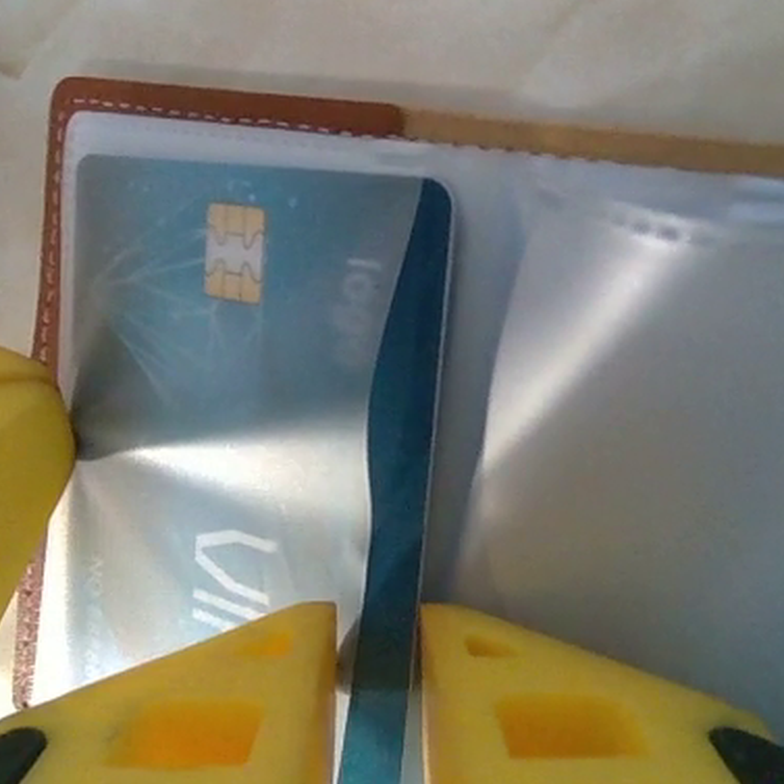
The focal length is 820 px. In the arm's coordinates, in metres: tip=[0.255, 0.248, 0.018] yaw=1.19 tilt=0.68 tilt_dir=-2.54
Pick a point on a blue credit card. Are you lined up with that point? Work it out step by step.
Blue credit card: at (256, 373)
Spot straight below the gripper: (384, 643)
Gap right in the picture ~ -0.019 m
Gap up in the picture ~ 0.030 m
Picture right, in the arm's axes = (cos(yaw), sin(yaw)) = (cos(1.19), sin(1.19)) = (0.372, 0.928)
Picture up, in the arm's axes = (-sin(yaw), cos(yaw)) = (-0.928, 0.372)
Move = gap right * picture right + gap up * picture up = -0.019 * (0.372, 0.928) + 0.030 * (-0.928, 0.372) = (-0.035, -0.006) m
Target = tip + move = (0.255, 0.248) + (-0.035, -0.006) = (0.220, 0.242) m
Length of the move = sqrt((-0.035)**2 + (-0.006)**2) = 0.036 m
Lined up (within 0.02 m)? 0.036 >= 0.02, so no
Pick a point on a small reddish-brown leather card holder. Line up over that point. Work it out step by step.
Small reddish-brown leather card holder: at (231, 109)
Spot straight below the gripper: (384, 643)
Gap right in the picture ~ -0.027 m
Gap up in the picture ~ 0.064 m
Picture right, in the arm's axes = (cos(yaw), sin(yaw)) = (cos(1.19), sin(1.19)) = (0.372, 0.928)
Picture up, in the arm's axes = (-sin(yaw), cos(yaw)) = (-0.928, 0.372)
Move = gap right * picture right + gap up * picture up = -0.027 * (0.372, 0.928) + 0.064 * (-0.928, 0.372) = (-0.069, -0.001) m
Target = tip + move = (0.255, 0.248) + (-0.069, -0.001) = (0.186, 0.247) m
Length of the move = sqrt((-0.069)**2 + (-0.001)**2) = 0.069 m
Lined up before moving (within 0.02 m)? 0.069 >= 0.02, so no
